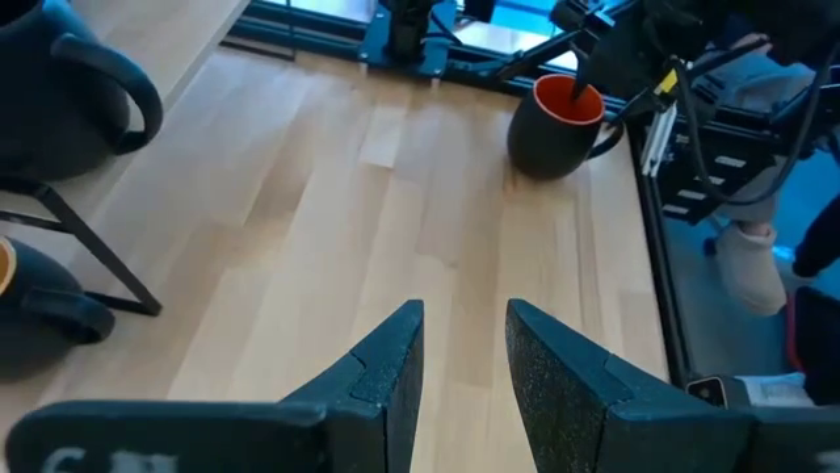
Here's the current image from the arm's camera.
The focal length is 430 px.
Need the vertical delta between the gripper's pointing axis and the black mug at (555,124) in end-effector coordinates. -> 0.6 inches up
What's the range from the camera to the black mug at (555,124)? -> 18.5 inches
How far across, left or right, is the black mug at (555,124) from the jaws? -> 5.3 inches right
